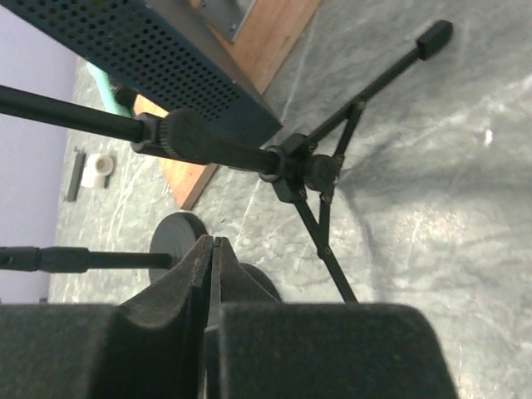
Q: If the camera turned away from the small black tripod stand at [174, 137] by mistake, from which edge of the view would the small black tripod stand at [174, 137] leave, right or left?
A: left
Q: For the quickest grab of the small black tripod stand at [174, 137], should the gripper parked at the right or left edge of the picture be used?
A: left
